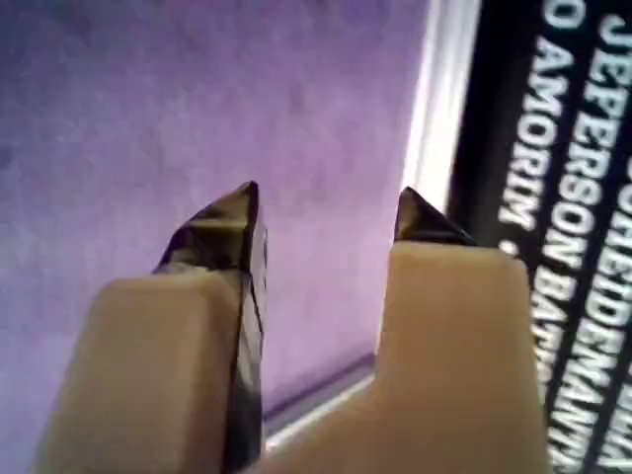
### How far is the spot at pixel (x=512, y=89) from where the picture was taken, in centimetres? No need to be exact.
41 cm

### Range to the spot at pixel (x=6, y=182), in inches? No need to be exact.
9 in

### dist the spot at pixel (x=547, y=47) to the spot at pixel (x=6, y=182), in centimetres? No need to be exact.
38 cm

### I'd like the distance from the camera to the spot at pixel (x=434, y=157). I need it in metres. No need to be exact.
0.42 m

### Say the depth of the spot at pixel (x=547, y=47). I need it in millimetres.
385 mm

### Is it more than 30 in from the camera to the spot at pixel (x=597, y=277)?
No

